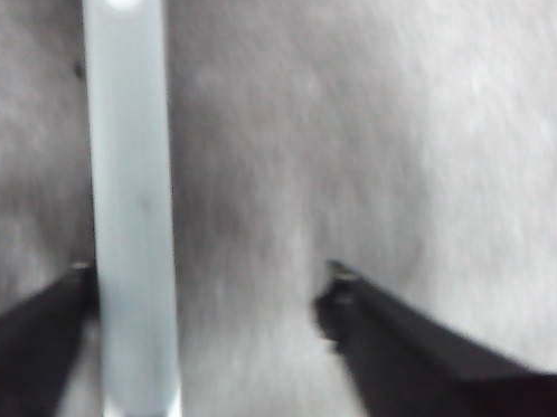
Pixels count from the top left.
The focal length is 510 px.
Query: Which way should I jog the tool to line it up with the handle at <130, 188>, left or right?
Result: left
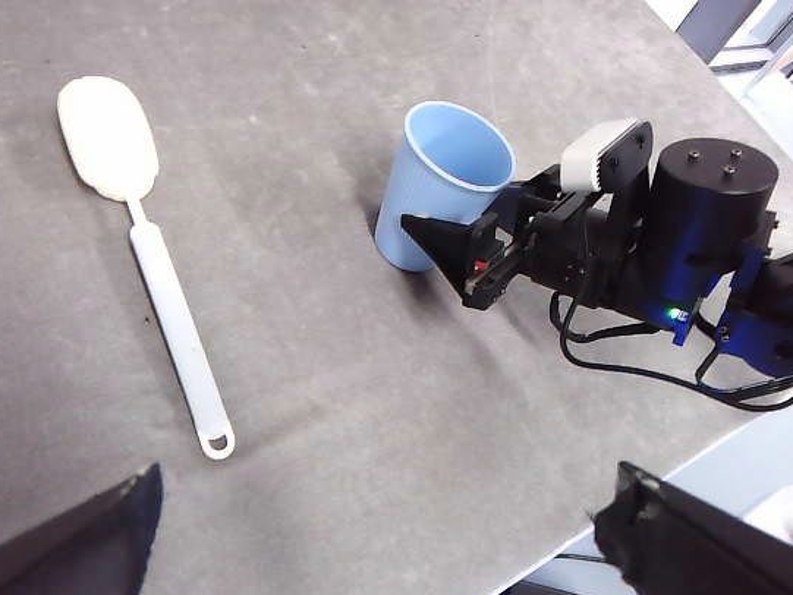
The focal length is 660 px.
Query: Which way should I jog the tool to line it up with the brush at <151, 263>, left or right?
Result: left
